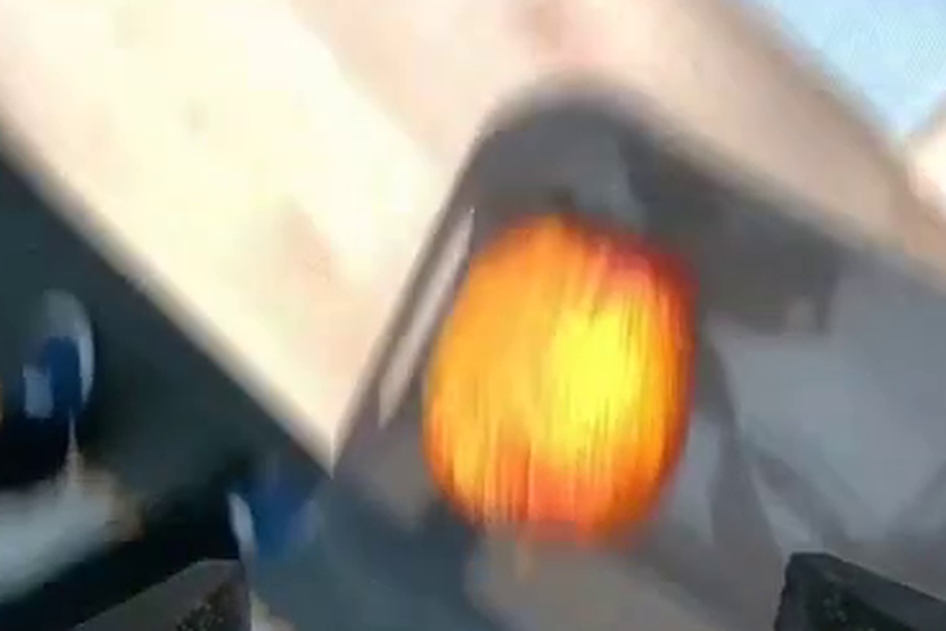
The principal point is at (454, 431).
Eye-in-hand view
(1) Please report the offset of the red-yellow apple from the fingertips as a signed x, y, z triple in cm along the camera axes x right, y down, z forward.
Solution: (1.8, -3.3, 10.6)
